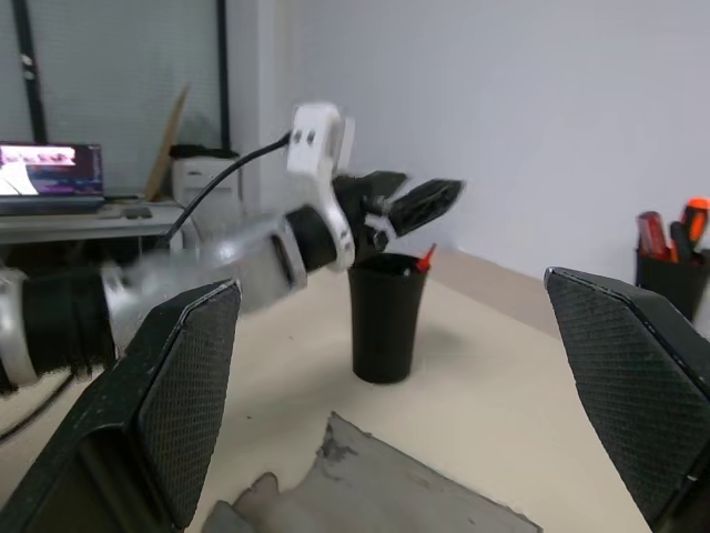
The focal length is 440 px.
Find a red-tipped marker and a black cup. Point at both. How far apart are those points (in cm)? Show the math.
Red-tipped marker: at (425, 263), depth ≈ 40.1 cm
Black cup: at (381, 350), depth ≈ 40.7 cm
Difference in the image plane ≈ 9.0 cm
Depth difference = 40.7 - 40.1 = 0.6 cm
Total distance = sqrt(difference in the image plane^2 + depth difference^2) = sqrt(9.0^2 + 0.6^2) = 9.0 cm
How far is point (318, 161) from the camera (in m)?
0.285
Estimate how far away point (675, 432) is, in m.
0.062
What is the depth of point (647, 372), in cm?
6.7
